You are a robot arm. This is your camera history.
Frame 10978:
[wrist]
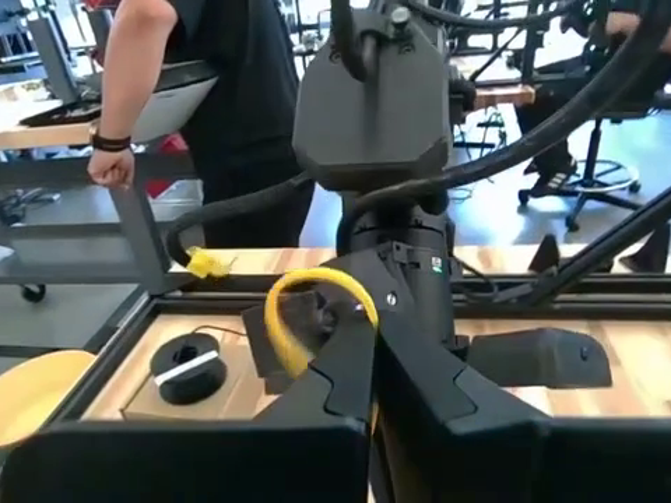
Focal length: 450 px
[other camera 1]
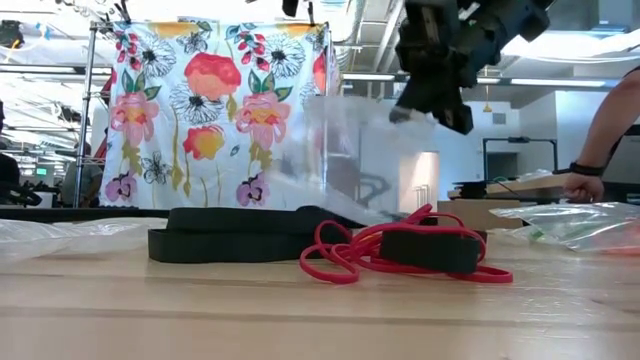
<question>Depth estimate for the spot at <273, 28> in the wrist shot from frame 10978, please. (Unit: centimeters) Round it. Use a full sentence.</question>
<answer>The camera depth at the spot at <273, 28> in the wrist shot from frame 10978 is 96 centimetres.</answer>
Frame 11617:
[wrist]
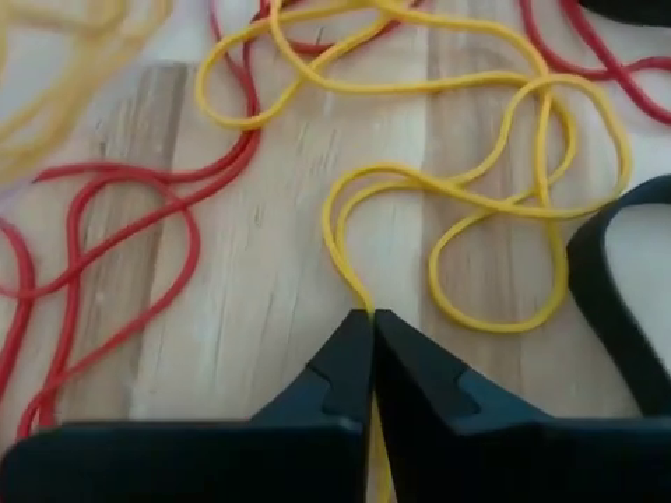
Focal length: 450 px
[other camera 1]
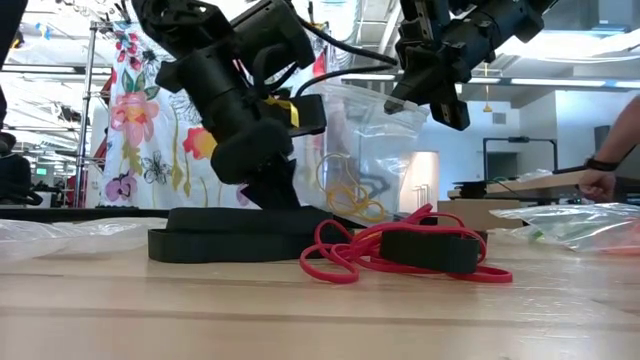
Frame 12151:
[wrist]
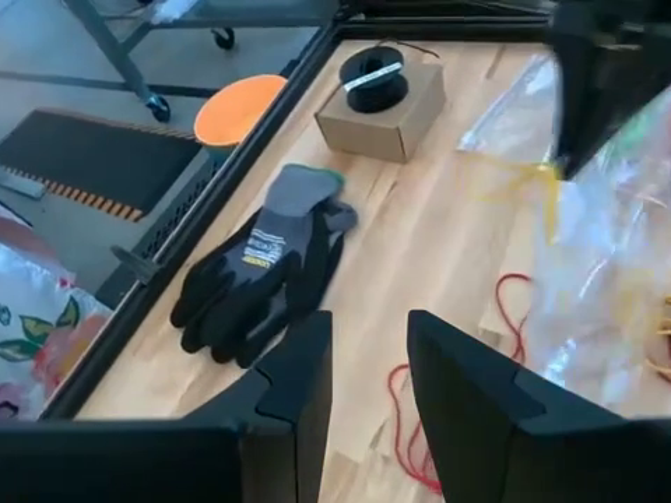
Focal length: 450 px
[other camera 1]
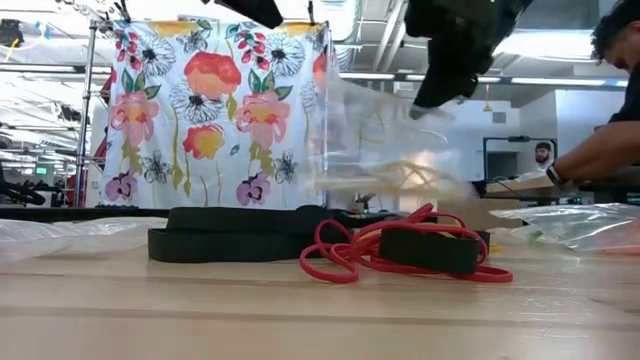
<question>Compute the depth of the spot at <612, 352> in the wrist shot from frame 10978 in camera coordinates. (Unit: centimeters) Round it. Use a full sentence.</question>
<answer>The z-distance from the camera to the spot at <612, 352> in the wrist shot from frame 10978 is 50 centimetres.</answer>
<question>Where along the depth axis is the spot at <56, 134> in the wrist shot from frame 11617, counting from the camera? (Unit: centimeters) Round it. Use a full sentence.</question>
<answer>The distance from the camera to the spot at <56, 134> in the wrist shot from frame 11617 is 12 centimetres.</answer>
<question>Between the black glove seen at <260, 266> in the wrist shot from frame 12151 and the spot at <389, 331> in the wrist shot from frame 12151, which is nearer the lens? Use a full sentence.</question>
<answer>Of the black glove seen at <260, 266> in the wrist shot from frame 12151 and the spot at <389, 331> in the wrist shot from frame 12151, the one nearer the lens is the spot at <389, 331> in the wrist shot from frame 12151.</answer>
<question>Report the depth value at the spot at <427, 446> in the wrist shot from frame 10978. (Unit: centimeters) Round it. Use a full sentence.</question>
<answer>The photo places the spot at <427, 446> in the wrist shot from frame 10978 at a depth of 6 centimetres.</answer>
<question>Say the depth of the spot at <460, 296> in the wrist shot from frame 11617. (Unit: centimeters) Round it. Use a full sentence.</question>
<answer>Relative to the camera, the spot at <460, 296> in the wrist shot from frame 11617 sits at a depth of 11 centimetres.</answer>
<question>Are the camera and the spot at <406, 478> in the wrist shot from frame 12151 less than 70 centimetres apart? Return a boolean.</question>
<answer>True</answer>
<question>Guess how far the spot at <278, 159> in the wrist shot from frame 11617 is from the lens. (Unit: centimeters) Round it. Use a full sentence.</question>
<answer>The distance from the camera to the spot at <278, 159> in the wrist shot from frame 11617 is 12 centimetres.</answer>
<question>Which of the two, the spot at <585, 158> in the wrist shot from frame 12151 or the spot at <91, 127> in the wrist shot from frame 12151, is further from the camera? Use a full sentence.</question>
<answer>Of the two, the spot at <585, 158> in the wrist shot from frame 12151 and the spot at <91, 127> in the wrist shot from frame 12151, the farther is the spot at <91, 127> in the wrist shot from frame 12151.</answer>
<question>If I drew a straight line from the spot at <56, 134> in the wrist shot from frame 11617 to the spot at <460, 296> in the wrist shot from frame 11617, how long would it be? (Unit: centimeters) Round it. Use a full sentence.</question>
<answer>Taking depth into account, the spot at <56, 134> in the wrist shot from frame 11617 and the spot at <460, 296> in the wrist shot from frame 11617 are 12 centimetres apart.</answer>
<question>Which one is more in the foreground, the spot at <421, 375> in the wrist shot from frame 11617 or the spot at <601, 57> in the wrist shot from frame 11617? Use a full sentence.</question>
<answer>Looking at the spot at <421, 375> in the wrist shot from frame 11617 and the spot at <601, 57> in the wrist shot from frame 11617, what sits nearer the lens is the spot at <421, 375> in the wrist shot from frame 11617.</answer>
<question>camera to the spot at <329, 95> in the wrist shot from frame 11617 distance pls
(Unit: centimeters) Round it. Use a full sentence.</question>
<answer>The spot at <329, 95> in the wrist shot from frame 11617 sits 13 centimetres from the camera.</answer>
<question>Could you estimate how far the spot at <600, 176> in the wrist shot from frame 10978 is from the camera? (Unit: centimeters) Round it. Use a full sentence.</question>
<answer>Along the camera's viewing axis, the spot at <600, 176> in the wrist shot from frame 10978 is 257 centimetres out.</answer>
